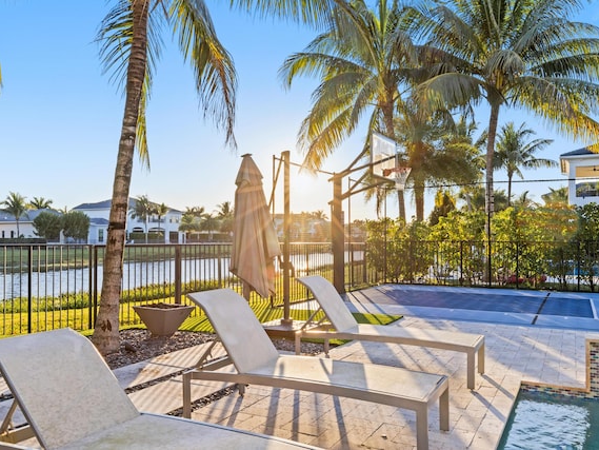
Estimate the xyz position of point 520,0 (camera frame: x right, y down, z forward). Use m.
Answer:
(6.44, -6.53, 14.50)

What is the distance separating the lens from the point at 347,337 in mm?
4613

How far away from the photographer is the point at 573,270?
1234 centimetres

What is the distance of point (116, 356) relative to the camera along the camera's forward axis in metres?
5.28

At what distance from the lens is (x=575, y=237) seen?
1204 centimetres

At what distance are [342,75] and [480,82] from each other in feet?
13.1

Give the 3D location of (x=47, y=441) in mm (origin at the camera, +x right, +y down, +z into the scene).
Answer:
(-1090, 935, 2096)

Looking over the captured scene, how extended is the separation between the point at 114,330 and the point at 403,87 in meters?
13.3

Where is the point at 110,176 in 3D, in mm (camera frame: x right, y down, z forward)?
(-2430, -621, 6225)

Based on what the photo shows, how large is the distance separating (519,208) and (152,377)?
37.5 ft

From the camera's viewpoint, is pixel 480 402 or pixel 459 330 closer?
pixel 480 402

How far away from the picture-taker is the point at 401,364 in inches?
204

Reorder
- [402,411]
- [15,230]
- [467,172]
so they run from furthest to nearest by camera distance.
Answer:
[15,230]
[467,172]
[402,411]

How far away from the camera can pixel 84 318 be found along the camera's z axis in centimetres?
849

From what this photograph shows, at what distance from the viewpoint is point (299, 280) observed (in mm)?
5041

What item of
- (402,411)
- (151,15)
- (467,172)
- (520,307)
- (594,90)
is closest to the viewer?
(402,411)

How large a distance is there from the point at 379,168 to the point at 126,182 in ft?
16.1

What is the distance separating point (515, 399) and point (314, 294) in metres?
1.95

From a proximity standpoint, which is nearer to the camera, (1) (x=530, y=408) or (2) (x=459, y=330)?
(1) (x=530, y=408)

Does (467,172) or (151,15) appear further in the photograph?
(467,172)

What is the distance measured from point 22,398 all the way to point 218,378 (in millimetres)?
1365

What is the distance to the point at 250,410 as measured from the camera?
12.1ft

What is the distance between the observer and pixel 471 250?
1334 cm
